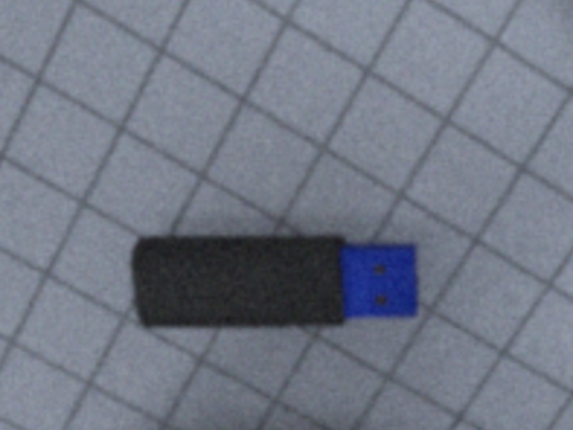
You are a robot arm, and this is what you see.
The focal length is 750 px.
The distance between the lens and the plug at (271, 280) is 13 cm.
The distance between the lens and the spot at pixel (327, 297) is 12 cm.
The distance between the lens and the spot at pixel (164, 233) is 14 cm.
The distance between the lens and the spot at pixel (42, 260) is 15 cm.
The distance between the lens and the spot at pixel (472, 111) is 12 cm.
The distance between the lens and the spot at pixel (141, 355) is 15 cm.
Measured in 3D, the distance from the plug at (271, 280) to the spot at pixel (88, 169) is 4 cm.
From where the picture was taken, the spot at pixel (88, 169) is about 14 cm away.
